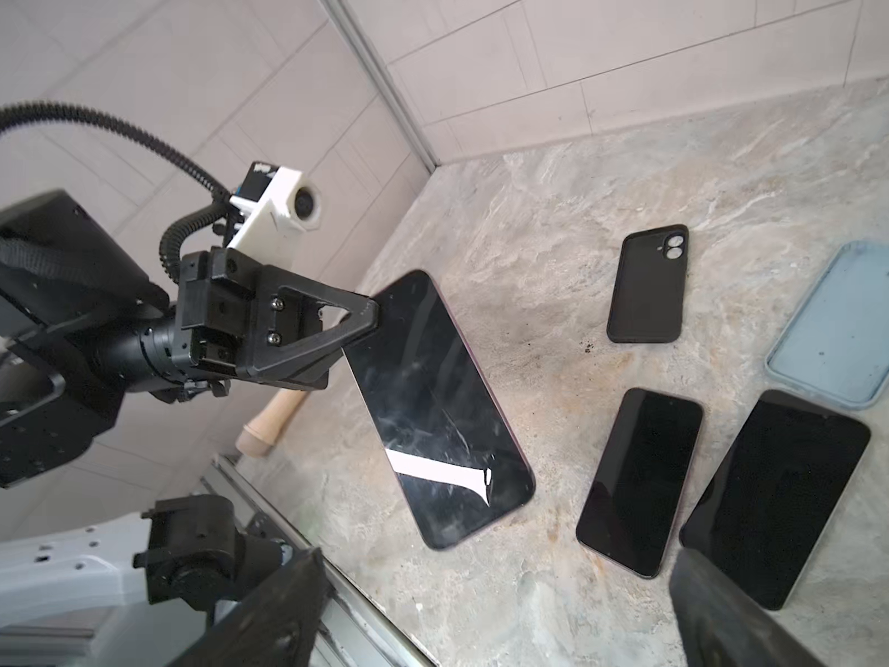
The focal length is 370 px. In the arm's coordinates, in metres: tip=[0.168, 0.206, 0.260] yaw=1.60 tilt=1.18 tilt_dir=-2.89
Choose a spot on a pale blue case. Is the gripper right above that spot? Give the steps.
Pale blue case: pixel (859, 329)
Spot straight below the gripper: (647, 634)
Error right in the image: about 0.216 m
Error up in the image: about 0.189 m
Image right, in the arm's axes = (cos(yaw), sin(yaw)) = (cos(1.60), sin(1.60)) = (-0.029, 1.000)
Image up, in the arm's axes = (-sin(yaw), cos(yaw)) = (-1.000, -0.029)
Move = error right * image right + error up * image up = 0.216 * (-0.029, 1.000) + 0.189 * (-1.000, -0.029) = (-0.195, 0.211) m
Goal = tip + move = (0.168, 0.206) + (-0.195, 0.211) = (-0.027, 0.417) m
Length of the move = sqrt((-0.195)^2 + 0.211^2) = 0.287 m
Lined up (within 0.02 m)? 0.287 >= 0.02, so no
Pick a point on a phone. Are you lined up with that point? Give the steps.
Phone: pixel (436, 404)
Spot straight below the gripper: (647, 634)
Error right in the image: about -0.062 m
Error up in the image: about 0.095 m
Image right, in the arm's axes = (cos(yaw), sin(yaw)) = (cos(1.60), sin(1.60)) = (-0.029, 1.000)
Image up, in the arm's axes = (-sin(yaw), cos(yaw)) = (-1.000, -0.029)
Move = error right * image right + error up * image up = -0.062 * (-0.029, 1.000) + 0.095 * (-1.000, -0.029) = (-0.093, -0.065) m
Goal = tip + move = (0.168, 0.206) + (-0.093, -0.065) = (0.075, 0.141) m
Length of the move = sqrt((-0.093)^2 + (-0.065)^2) = 0.113 m
Lined up (within 0.02 m)? 0.113 >= 0.02, so no
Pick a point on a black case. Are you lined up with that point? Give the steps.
Black case: pixel (648, 285)
Spot straight below the gripper: (647, 634)
Error right in the image: about 0.077 m
Error up in the image: about 0.300 m
Image right, in the arm's axes = (cos(yaw), sin(yaw)) = (cos(1.60), sin(1.60)) = (-0.029, 1.000)
Image up, in the arm's axes = (-sin(yaw), cos(yaw)) = (-1.000, -0.029)
Move = error right * image right + error up * image up = 0.077 * (-0.029, 1.000) + 0.300 * (-1.000, -0.029) = (-0.302, 0.068) m
Goal = tip + move = (0.168, 0.206) + (-0.302, 0.068) = (-0.134, 0.274) m
Length of the move = sqrt((-0.302)^2 + 0.068^2) = 0.310 m
Lined up (within 0.02 m)? 0.310 >= 0.02, so no
